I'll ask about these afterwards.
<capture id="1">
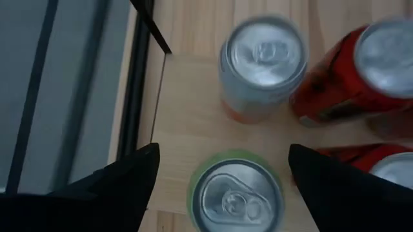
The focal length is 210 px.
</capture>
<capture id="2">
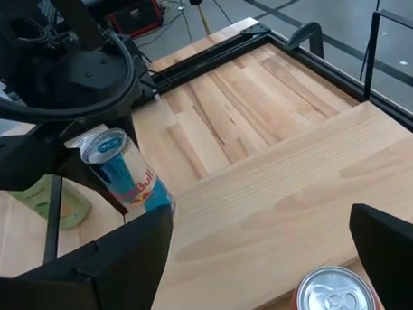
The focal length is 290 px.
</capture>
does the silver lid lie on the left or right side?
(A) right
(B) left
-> B
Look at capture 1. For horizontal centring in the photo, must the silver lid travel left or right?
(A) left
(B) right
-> A
